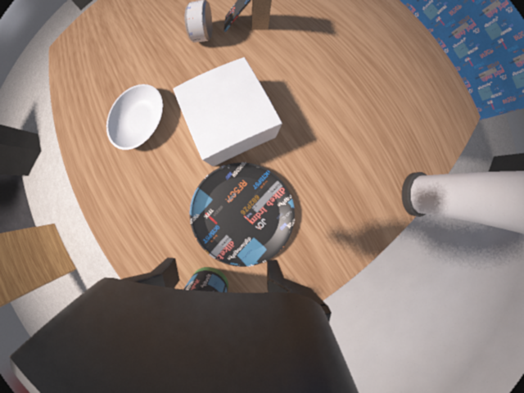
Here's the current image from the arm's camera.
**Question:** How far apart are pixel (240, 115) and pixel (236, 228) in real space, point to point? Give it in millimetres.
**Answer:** 165

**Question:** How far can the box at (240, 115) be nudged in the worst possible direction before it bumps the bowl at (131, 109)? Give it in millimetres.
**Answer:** 35

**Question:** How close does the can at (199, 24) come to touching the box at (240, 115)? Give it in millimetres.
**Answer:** 103

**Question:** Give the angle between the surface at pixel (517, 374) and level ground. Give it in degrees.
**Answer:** 90

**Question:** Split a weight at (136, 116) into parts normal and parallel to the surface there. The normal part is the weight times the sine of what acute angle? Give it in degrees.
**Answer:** 90

